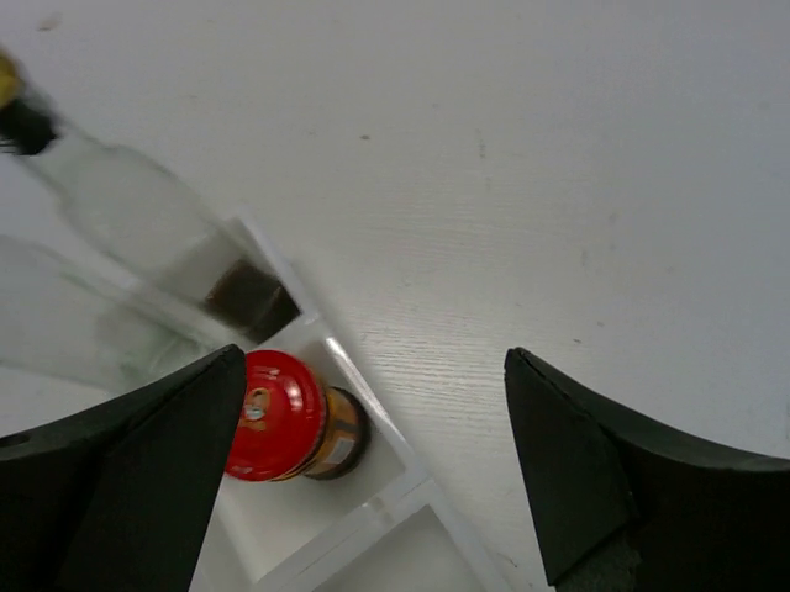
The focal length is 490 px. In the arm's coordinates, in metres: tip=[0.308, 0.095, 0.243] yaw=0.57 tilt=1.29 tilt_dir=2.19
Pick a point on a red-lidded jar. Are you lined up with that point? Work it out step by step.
Red-lidded jar: at (303, 426)
Going straight down, the gripper lands at: (441, 442)
Error right in the image ≈ -0.056 m
Error up in the image ≈ -0.007 m, ignoring height (the point only appears above the landing spot because of the viewpoint)
Image right, in the arm's axes = (cos(yaw), sin(yaw)) = (cos(0.57), sin(0.57)) = (0.842, 0.540)
Image up, in the arm's axes = (-sin(yaw), cos(yaw)) = (-0.540, 0.842)
Move = error right * image right + error up * image up = -0.056 * (0.842, 0.540) + (-0.007) * (-0.540, 0.842) = (-0.043, -0.036) m
Target = tip + move = (0.308, 0.095) + (-0.043, -0.036) = (0.265, 0.059) m
Length of the move = sqrt((-0.043)^2 + (-0.036)^2) = 0.056 m
Lined up (within 0.02 m)? 0.056 >= 0.02, so no
